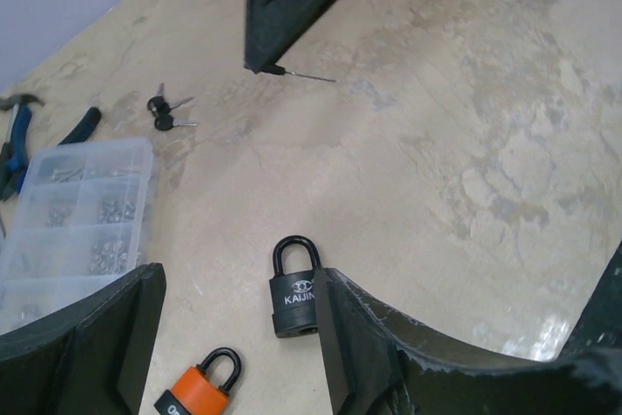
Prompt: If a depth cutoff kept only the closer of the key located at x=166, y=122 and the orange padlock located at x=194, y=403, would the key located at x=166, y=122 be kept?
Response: No.

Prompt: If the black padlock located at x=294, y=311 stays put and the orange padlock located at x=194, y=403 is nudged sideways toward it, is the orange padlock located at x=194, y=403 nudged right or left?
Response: Right.

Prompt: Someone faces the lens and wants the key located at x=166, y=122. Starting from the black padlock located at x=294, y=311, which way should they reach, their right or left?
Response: Right.

